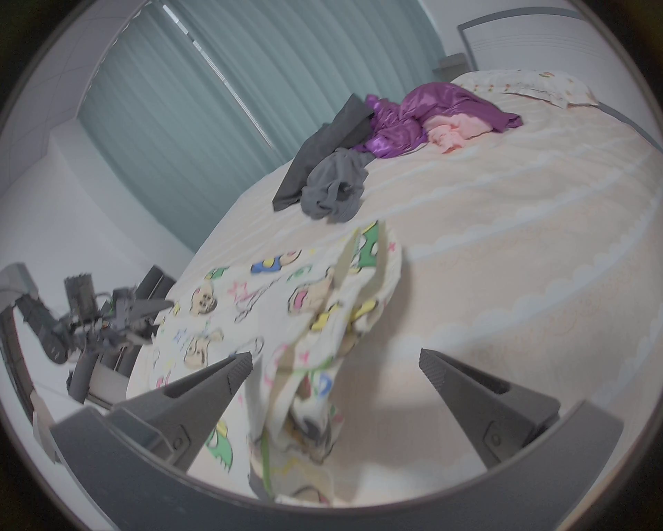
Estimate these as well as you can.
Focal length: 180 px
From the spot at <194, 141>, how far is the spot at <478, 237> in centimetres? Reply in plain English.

Somewhere around 197.0 cm.

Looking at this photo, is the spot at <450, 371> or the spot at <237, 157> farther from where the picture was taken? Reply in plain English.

The farther one is the spot at <237, 157>.

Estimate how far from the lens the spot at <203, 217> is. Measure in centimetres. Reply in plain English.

171.8 cm or so.

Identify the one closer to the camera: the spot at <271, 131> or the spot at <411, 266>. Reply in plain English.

The spot at <411, 266> is closer.

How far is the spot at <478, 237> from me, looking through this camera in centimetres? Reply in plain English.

Somewhere near 12.3 cm.

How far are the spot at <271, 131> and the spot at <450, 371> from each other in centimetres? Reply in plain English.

Around 165.4 cm, point to point.

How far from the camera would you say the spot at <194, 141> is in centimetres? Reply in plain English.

Looks like 112.2 cm.

